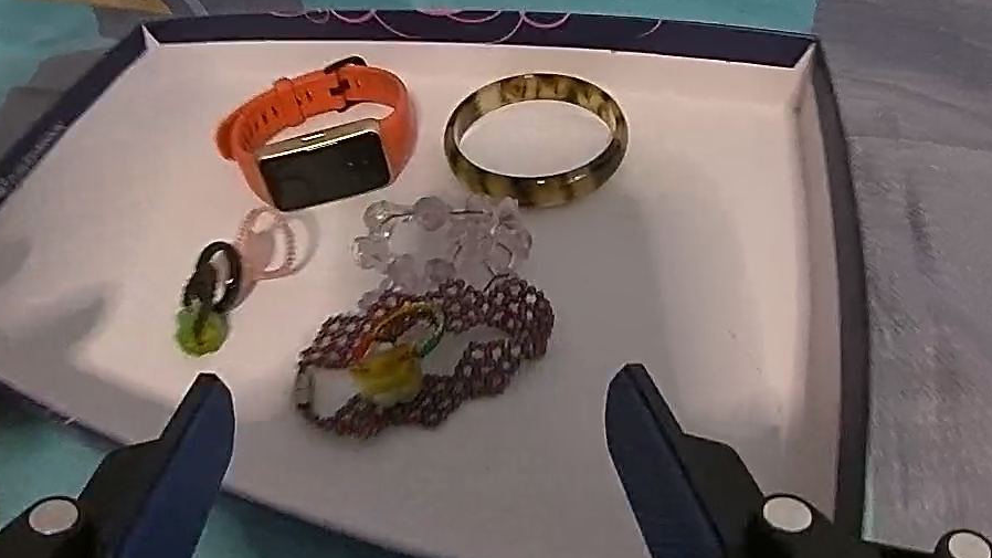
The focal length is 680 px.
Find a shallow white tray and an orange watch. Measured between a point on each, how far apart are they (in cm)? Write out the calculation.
Shallow white tray: at (697, 269), depth ≈ 17.9 cm
Orange watch: at (347, 159), depth ≈ 21.6 cm
Gap across the image ≈ 10.7 cm
Depth gap = 21.6 - 17.9 = 3.7 cm
Distance = sqrt(gap across the image^2 + depth gap^2) = sqrt(10.7^2 + 3.7^2) = 11.3 cm
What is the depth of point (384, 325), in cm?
17.2
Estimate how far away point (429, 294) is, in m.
0.176
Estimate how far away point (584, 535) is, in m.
0.135
